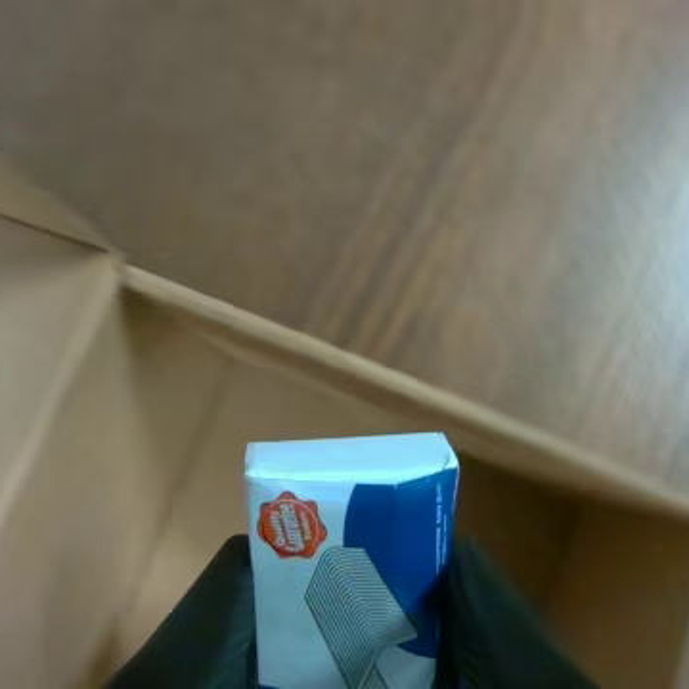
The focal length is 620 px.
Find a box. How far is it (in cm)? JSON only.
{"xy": [349, 496], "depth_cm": 7.9}
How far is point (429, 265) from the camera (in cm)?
23.2
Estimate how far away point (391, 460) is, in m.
0.08
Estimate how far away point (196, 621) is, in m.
0.07
